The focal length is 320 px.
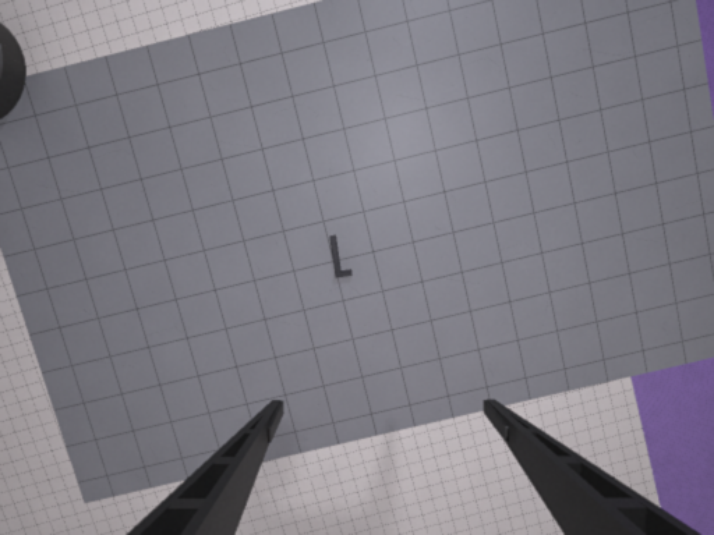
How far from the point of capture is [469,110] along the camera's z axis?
0.262 m

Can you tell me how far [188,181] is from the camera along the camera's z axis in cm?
26.6

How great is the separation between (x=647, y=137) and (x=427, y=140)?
0.592 ft

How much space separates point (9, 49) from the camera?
0.247m

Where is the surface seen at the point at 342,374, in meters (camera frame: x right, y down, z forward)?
(-0.013, 0.092, 0.279)

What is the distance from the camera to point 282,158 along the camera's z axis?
0.265m

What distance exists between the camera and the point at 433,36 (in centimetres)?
25.7

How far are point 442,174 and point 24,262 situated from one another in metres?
0.358

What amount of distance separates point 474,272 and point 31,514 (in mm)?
448

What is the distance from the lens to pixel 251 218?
0.268m

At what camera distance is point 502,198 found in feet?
0.878

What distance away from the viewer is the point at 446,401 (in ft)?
0.923

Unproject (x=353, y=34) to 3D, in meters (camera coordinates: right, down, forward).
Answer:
(-0.003, -0.186, 0.257)

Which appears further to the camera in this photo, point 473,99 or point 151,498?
point 151,498

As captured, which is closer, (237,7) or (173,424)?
(237,7)

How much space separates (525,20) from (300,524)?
1.536 feet
